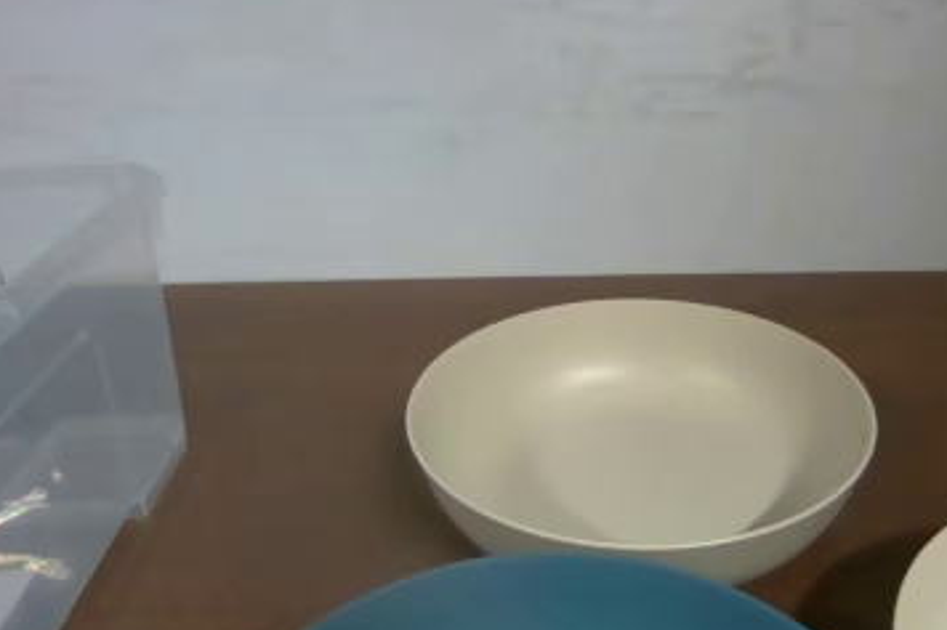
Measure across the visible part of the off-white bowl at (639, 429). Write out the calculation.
True size ≈ 19.8 cm
Opposite edges: (408, 405), (864, 461)
Apparent size = √((864 - 408)² + (461 - 405)²) = 459 px
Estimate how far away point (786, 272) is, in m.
0.625
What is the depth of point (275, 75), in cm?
56.7
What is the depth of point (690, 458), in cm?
42.1
